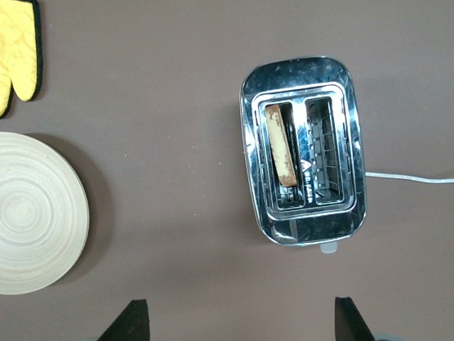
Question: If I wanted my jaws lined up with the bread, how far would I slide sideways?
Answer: 3.4 centimetres right

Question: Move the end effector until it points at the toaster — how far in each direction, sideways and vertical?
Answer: 6.5 centimetres right, 5.2 centimetres up

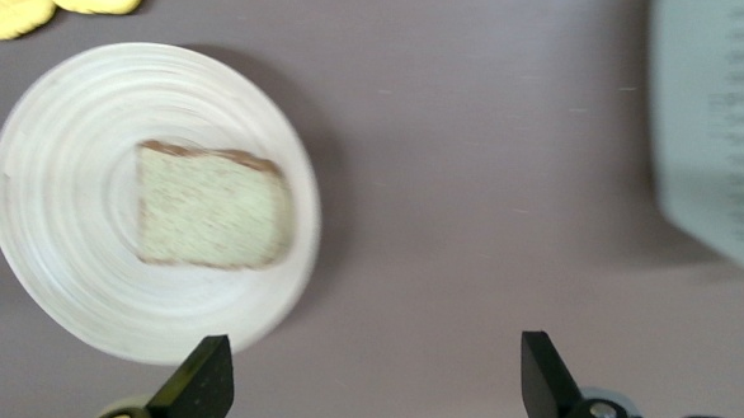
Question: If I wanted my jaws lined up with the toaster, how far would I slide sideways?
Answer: 22.2 centimetres right

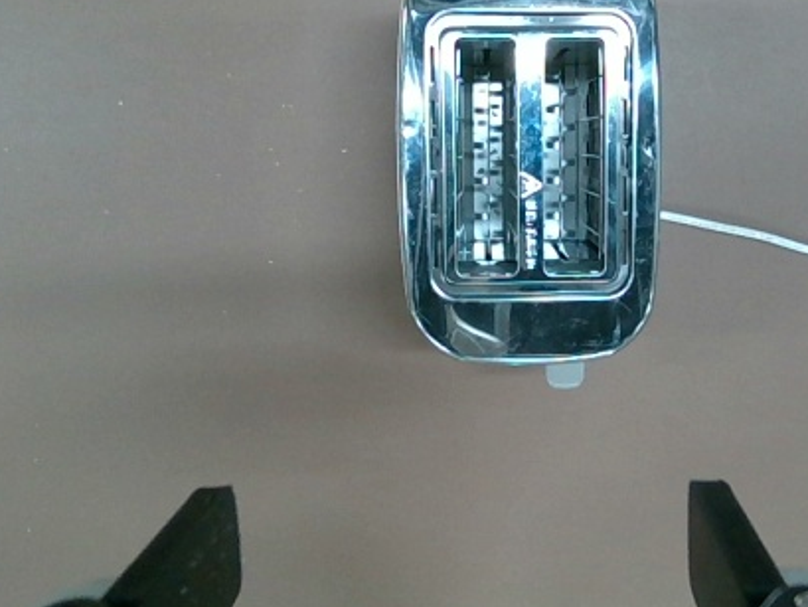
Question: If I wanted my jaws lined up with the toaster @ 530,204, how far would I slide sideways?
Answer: 2.3 centimetres right

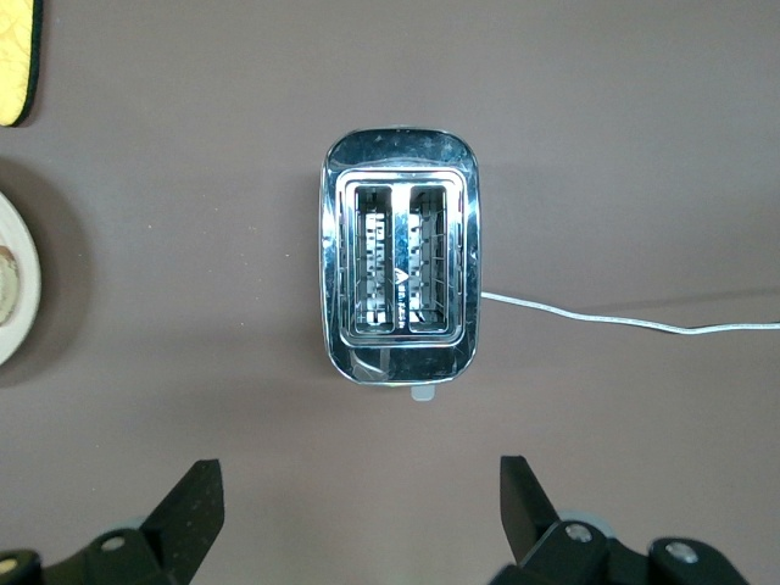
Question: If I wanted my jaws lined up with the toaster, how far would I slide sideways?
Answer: 2.0 centimetres right

